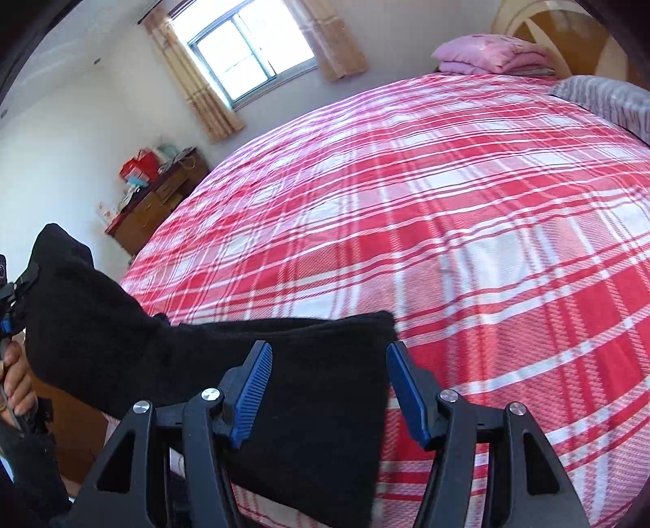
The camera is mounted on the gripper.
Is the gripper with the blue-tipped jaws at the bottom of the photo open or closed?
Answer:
It's open
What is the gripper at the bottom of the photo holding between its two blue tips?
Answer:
It isn't holding anything between its two blue tips.
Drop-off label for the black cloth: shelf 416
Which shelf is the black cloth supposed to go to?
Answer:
Shelf 416
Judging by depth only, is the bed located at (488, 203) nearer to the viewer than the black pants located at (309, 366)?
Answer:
No.
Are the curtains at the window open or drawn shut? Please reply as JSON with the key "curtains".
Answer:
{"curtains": "open"}
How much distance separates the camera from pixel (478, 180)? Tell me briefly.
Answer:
Estimated at 9.2 in.
